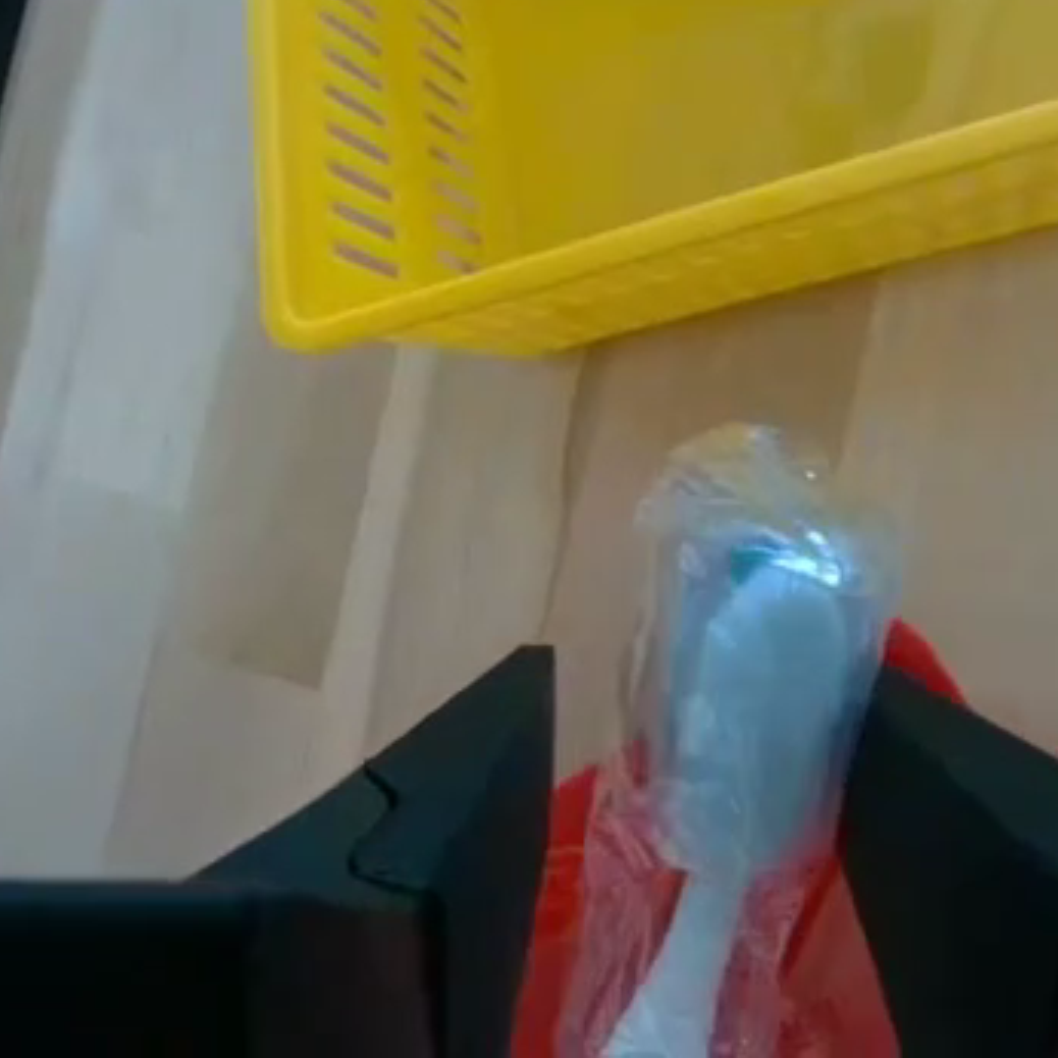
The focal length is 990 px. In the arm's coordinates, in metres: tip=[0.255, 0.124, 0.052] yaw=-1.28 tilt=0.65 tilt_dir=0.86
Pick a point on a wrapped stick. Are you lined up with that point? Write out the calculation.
Wrapped stick: at (744, 692)
Spot straight below the gripper: (684, 689)
Error right in the picture ~ 0.009 m
Error up in the picture ~ -0.001 m
Picture right, in the arm's axes = (cos(yaw), sin(yaw)) = (cos(-1.28), sin(-1.28)) = (0.287, -0.958)
Picture up, in the arm's axes = (-sin(yaw), cos(yaw)) = (0.958, 0.287)
Move = error right * picture right + error up * picture up = 0.009 * (0.287, -0.958) + (-0.001) * (0.958, 0.287) = (0.002, -0.009) m
New position = tip + move = (0.255, 0.124) + (0.002, -0.009) = (0.257, 0.115) m
Distance to move = sqrt(0.002**2 + (-0.009)**2) = 0.009 m
Lined up (within 0.02 m)? 0.009 < 0.02, so yes
